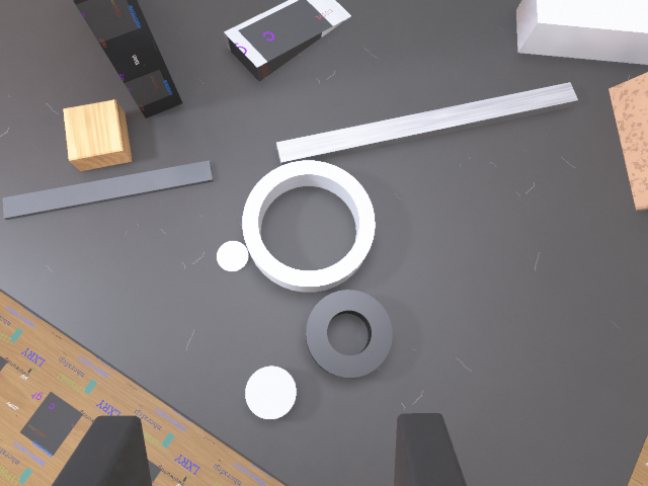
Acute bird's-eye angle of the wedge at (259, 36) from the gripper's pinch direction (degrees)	41
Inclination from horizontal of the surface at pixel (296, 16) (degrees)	11
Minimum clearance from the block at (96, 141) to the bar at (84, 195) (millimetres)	12
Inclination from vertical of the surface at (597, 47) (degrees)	0
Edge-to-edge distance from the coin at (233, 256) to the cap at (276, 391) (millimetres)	76
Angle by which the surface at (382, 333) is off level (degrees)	0
